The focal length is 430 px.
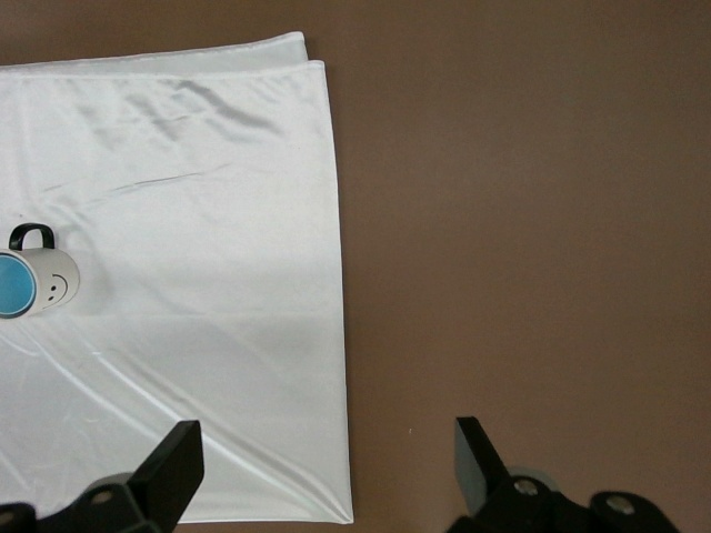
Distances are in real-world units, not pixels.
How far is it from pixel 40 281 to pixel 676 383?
2.877 ft

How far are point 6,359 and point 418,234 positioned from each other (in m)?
0.655

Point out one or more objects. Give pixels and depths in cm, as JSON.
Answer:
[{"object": "cloth", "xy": [200, 222], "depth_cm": 61.4}]

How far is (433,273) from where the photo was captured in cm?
61.0

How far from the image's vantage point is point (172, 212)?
0.613 meters

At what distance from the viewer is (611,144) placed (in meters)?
0.575

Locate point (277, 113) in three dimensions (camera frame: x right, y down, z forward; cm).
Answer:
(-11.0, -21.1, 58.6)

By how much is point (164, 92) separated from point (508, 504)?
25.54 inches

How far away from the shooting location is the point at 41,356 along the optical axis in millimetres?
653

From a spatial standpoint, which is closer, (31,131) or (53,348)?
(31,131)

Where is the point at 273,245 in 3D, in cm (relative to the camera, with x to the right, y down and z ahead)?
(-12.0, -3.2, 61.4)

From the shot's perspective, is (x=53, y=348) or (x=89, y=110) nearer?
(x=89, y=110)

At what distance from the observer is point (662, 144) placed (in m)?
0.572

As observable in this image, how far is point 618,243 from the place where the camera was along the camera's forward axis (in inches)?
23.33

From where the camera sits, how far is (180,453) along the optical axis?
0.428ft

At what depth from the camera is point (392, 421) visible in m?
0.644

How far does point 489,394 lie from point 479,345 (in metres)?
0.077
